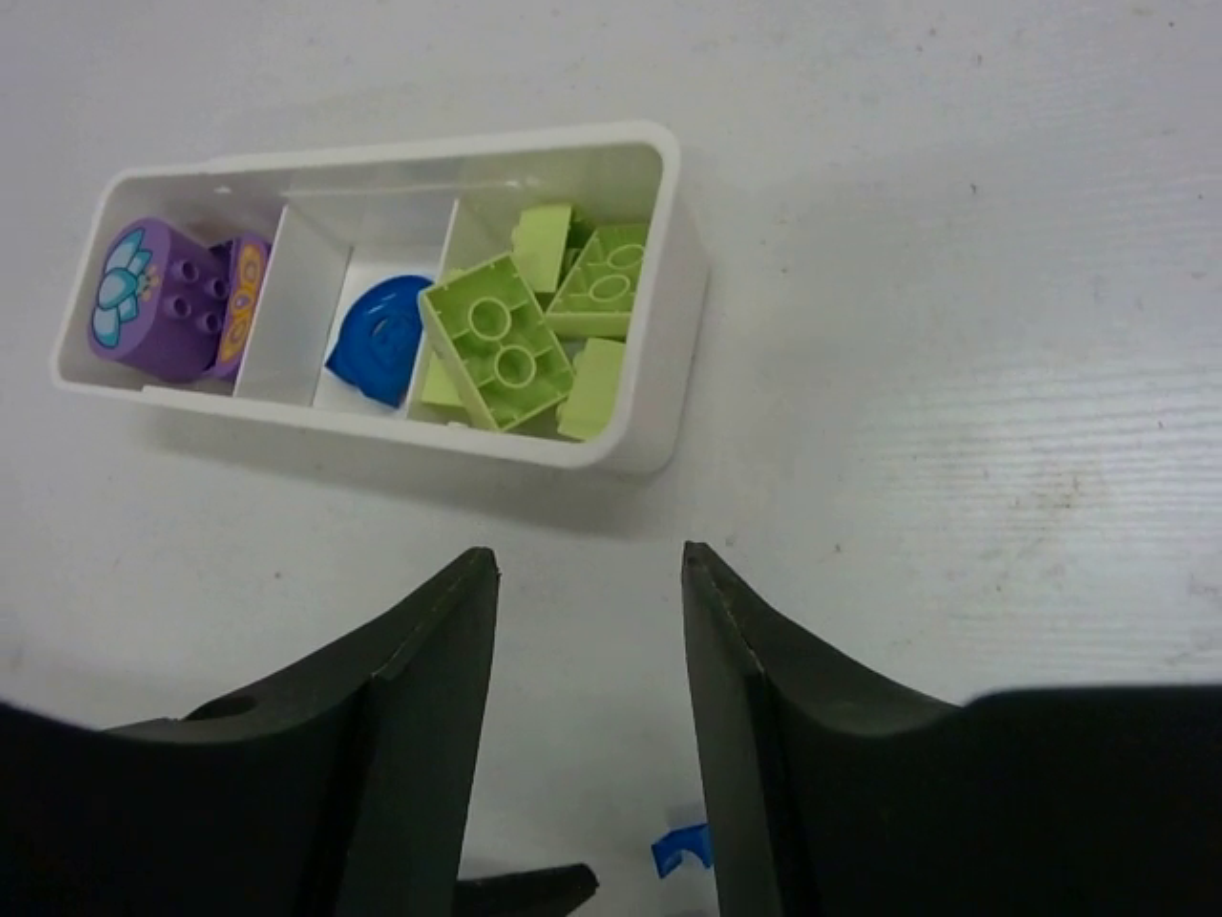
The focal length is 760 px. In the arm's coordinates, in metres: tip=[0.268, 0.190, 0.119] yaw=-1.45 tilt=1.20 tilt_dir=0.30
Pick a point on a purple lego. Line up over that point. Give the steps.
Purple lego: at (163, 291)
Spot straight below the gripper: (732, 604)
Error right in the picture ≈ -0.207 m
Error up in the picture ≈ 0.128 m
Picture right, in the arm's axes = (cos(yaw), sin(yaw)) = (cos(-1.45), sin(-1.45)) = (0.121, -0.993)
Picture up, in the arm's axes = (-sin(yaw), cos(yaw)) = (0.993, 0.121)
Move = error right · picture right + error up · picture up = -0.207 · (0.121, -0.993) + 0.128 · (0.993, 0.121) = (0.102, 0.221) m
Goal = tip + move = (0.268, 0.190) + (0.102, 0.221) = (0.370, 0.411) m
Length of the move = √(0.102² + 0.221²) = 0.243 m
Already lined up (within 0.02 m)? 0.243 ≥ 0.02, so no
